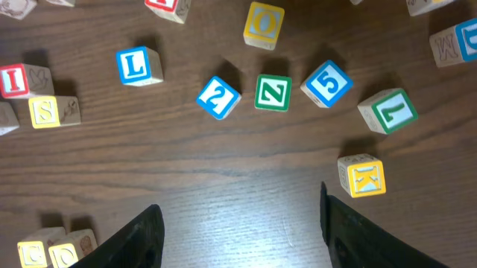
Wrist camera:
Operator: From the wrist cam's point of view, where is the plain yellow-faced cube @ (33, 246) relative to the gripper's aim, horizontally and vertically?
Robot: left: 217 millimeters, down: 145 millimeters
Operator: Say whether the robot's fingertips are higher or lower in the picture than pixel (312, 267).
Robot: higher
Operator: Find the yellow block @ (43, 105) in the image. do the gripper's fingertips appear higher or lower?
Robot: lower
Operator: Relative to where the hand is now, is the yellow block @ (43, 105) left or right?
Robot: left
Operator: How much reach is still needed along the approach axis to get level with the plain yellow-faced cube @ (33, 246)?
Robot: 109 millimeters
